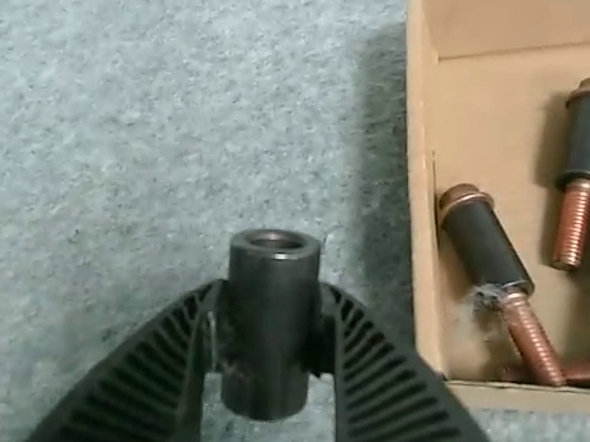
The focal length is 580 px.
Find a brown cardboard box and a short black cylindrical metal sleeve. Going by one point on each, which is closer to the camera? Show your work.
Brown cardboard box: pixel (499, 41), depth ~ 24.3 cm
Short black cylindrical metal sleeve: pixel (268, 300), depth ~ 11.9 cm
Comparison: 11.9 < 24.3
Answer: short black cylindrical metal sleeve
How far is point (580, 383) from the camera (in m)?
0.17
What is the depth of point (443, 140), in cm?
23.5
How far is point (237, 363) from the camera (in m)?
0.12
